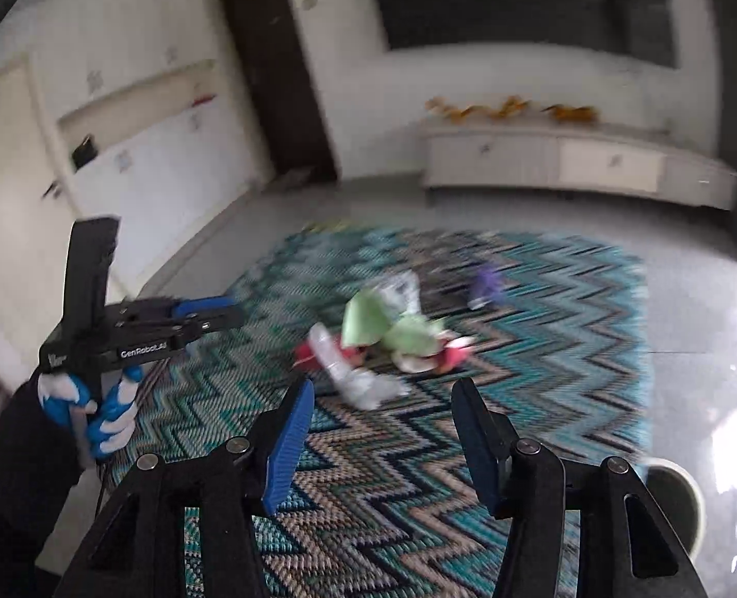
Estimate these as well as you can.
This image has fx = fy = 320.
I need to know: is the spot at pixel (313, 430) nearer the camera than the spot at pixel (285, 182) is?
Answer: Yes.
Where in the image do you see a crumpled silver-white plastic wrapper, and how far from the camera (in cm)?
Answer: (360, 380), 27.2 centimeters
